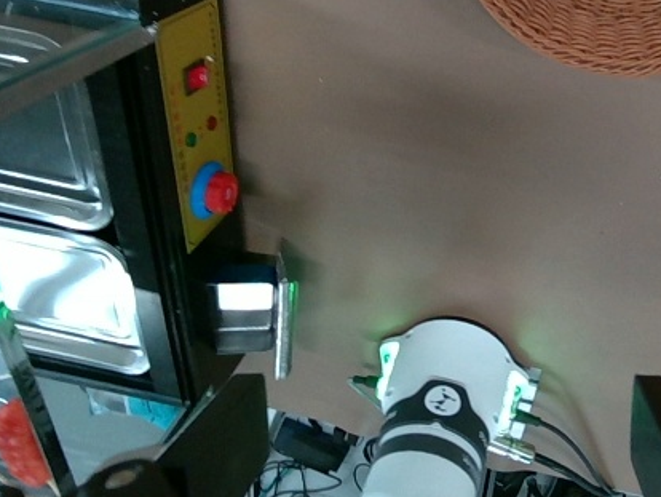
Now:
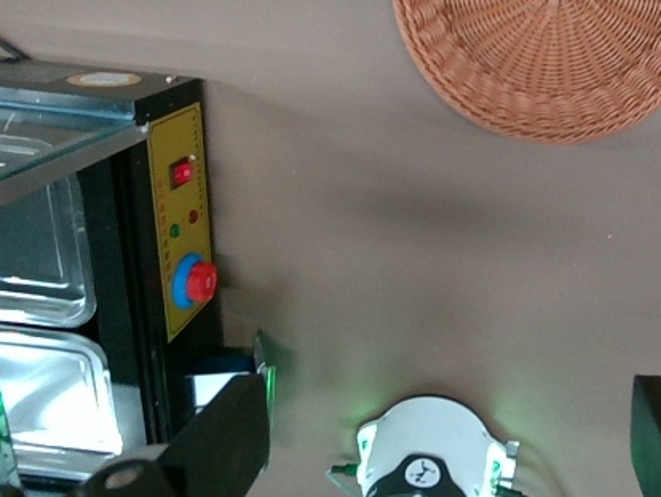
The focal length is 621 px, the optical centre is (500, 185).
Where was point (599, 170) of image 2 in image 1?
[660, 105]
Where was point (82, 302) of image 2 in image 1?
[98, 206]
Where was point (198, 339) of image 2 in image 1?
[220, 244]
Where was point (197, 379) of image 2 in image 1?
[219, 287]
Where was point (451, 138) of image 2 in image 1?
[495, 56]
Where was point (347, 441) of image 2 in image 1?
[369, 352]
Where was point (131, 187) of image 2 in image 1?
[141, 94]
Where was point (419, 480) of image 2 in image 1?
[438, 407]
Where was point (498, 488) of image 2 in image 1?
[518, 412]
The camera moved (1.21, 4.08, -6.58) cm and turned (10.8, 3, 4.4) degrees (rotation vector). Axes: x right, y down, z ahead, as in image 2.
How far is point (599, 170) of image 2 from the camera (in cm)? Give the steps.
In image 1: (660, 105)
Lens distortion: small
With the camera's turn undone = (660, 105) rotated by (-10.8, -3, -4.4) degrees = (623, 212)
Shift in y = 212 - 170 = 42 px
Pixels from centre = 212 - 185 = 27 px
Depth = (focal length × move down - pixels from centre × move ahead) / shift = (621 × 4.08 - 27 × (-6.58)) / 42 = (2533.68 - (-177.66)) / 42 = 2711.34 / 42 = 64.6 cm
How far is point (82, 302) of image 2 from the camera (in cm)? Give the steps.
In image 1: (98, 206)
Lens distortion: small
With the camera's turn undone = (98, 206) rotated by (-10.8, -3, -4.4) degrees = (45, 363)
Shift in y = 363 - 302 = 61 px
Pixels from centre = 363 - 185 = 178 px
Depth = (focal length × move down - pixels from centre × move ahead) / shift = (621 × 4.08 - 178 × (-6.58)) / 61 = (2533.68 - (-1171.24)) / 61 = 3704.92 / 61 = 60.7 cm
